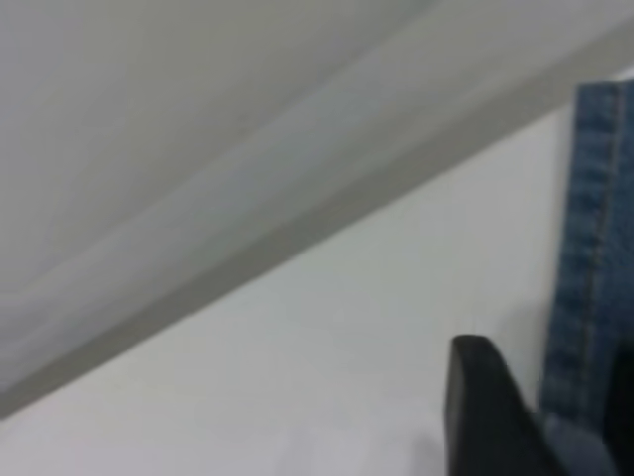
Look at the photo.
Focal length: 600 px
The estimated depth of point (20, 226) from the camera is 32.2 cm.
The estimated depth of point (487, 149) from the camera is 26.6 cm.
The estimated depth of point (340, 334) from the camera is 27.1 cm.
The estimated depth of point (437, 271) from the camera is 26.0 cm.
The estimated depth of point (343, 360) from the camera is 26.8 cm.
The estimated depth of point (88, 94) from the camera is 27.3 cm.
